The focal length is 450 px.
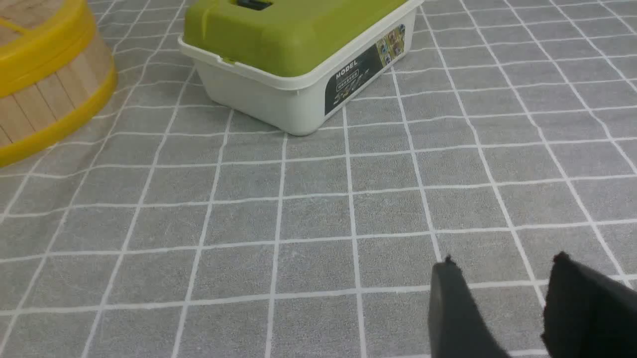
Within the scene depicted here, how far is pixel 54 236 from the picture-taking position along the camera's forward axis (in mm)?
306

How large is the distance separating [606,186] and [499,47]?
0.19 m

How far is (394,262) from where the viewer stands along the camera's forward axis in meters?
0.26

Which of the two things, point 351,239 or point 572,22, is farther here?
point 572,22

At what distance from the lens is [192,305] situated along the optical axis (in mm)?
253

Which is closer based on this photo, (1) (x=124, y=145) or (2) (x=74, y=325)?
(2) (x=74, y=325)

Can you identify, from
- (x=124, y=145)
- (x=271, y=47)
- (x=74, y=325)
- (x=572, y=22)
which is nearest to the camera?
(x=74, y=325)

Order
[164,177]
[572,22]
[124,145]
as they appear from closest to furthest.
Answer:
1. [164,177]
2. [124,145]
3. [572,22]

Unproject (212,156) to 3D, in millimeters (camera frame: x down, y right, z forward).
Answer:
(-24, -89, 350)

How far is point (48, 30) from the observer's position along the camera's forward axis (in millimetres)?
359

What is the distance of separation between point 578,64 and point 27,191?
0.46 metres

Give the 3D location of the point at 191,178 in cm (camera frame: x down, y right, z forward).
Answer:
(-0.6, -10.0, 33.4)

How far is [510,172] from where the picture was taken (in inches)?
11.72

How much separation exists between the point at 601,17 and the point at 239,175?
383 mm

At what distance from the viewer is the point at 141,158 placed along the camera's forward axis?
35.9 centimetres

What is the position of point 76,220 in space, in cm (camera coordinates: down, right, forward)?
(2.3, -17.5, 31.5)

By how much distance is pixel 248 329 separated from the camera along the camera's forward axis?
0.24 metres

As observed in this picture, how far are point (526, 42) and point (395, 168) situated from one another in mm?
214

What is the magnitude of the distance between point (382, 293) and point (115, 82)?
349mm

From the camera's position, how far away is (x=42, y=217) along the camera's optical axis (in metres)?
0.32

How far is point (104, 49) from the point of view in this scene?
42.6 centimetres

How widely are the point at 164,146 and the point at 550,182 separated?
0.29 m

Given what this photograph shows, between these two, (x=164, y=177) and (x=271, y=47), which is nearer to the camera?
(x=271, y=47)
